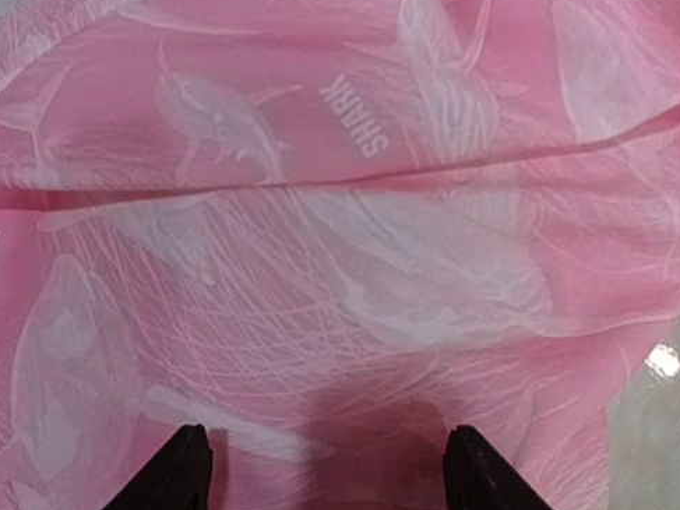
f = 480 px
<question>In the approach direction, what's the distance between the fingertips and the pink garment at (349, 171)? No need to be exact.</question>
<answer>Approximately 0.08 m</answer>
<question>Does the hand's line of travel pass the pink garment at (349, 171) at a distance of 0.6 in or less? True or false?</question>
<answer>False</answer>
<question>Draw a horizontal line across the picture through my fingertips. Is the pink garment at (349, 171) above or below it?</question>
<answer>Above</answer>
